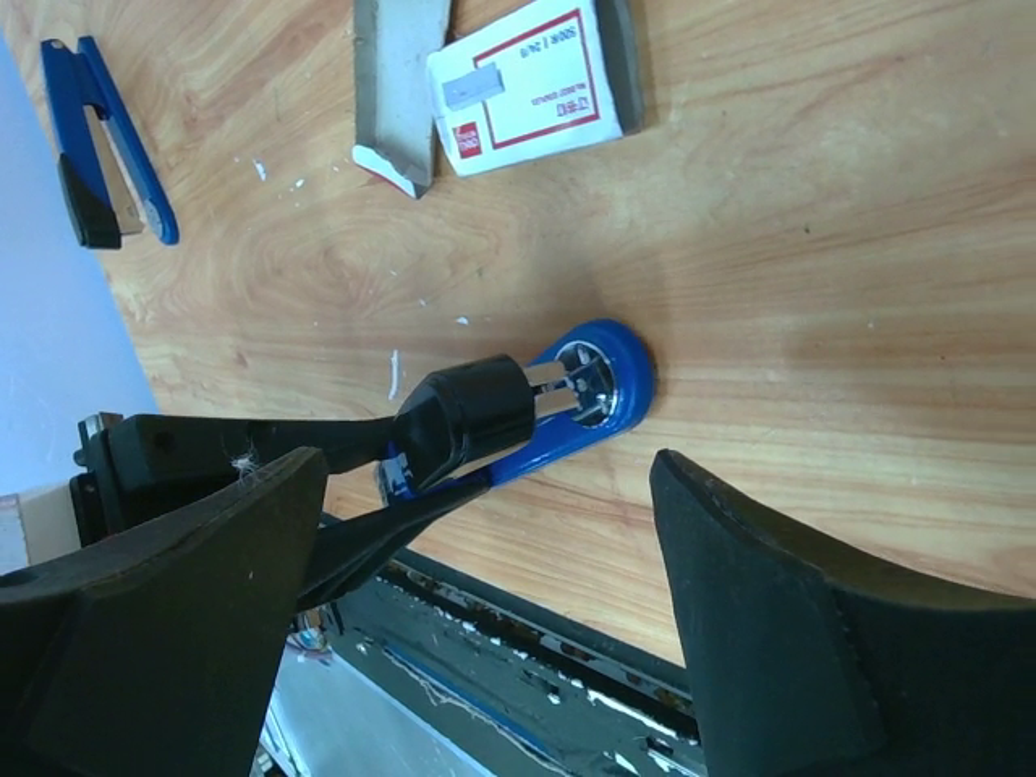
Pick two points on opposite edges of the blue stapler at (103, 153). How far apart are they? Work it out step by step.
Actual span ≈ 13.4 cm
Edges: (75, 52), (127, 234)
Apparent span = √((127 - 75)² + (234 - 52)²) = 189 px
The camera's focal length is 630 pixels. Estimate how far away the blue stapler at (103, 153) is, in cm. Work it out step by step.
Distance from the camera = focal length × actual span / apparent span = 630 × 13.4 / 189 = 44.7 cm
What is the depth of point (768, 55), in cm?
14.1
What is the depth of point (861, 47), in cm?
12.8
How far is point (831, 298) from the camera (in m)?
0.15
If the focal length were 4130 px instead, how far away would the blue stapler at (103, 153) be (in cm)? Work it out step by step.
Distance from the camera = focal length × actual span / apparent span = 4130 × 13.4 / 189 = 292.8 cm
